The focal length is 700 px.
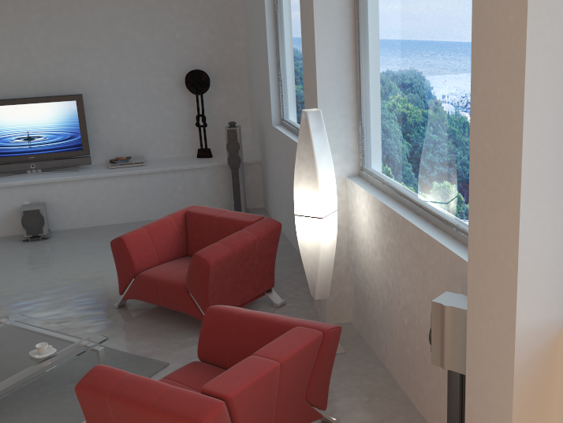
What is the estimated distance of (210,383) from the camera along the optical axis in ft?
11.1

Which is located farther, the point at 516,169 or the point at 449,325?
the point at 449,325

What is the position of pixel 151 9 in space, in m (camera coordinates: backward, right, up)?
(-8.78, -1.62, 2.51)

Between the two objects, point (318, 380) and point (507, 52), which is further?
point (318, 380)

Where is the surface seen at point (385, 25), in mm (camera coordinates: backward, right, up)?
(-4504, 673, 1205)

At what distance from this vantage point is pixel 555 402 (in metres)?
2.75

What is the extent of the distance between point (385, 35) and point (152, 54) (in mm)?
5031

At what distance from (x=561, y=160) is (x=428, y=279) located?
157cm

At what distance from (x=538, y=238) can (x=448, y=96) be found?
1.37 metres

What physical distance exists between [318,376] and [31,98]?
605cm

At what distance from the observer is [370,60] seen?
484 cm

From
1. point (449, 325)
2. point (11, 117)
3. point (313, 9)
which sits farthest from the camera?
point (11, 117)

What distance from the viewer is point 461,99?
3558 mm

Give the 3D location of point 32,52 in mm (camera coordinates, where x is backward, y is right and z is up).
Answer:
(-8630, -2999, 1920)

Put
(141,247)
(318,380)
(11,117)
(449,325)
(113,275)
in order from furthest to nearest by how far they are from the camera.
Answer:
(11,117)
(113,275)
(141,247)
(318,380)
(449,325)

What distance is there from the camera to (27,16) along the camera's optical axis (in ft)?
27.9

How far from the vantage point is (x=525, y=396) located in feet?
8.90

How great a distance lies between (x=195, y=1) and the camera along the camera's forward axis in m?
8.86

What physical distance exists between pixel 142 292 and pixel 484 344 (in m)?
3.58

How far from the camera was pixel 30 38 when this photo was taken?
28.2ft

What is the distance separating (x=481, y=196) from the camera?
277cm

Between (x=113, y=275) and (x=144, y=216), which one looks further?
(x=144, y=216)

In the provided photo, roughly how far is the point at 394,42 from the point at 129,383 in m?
2.56
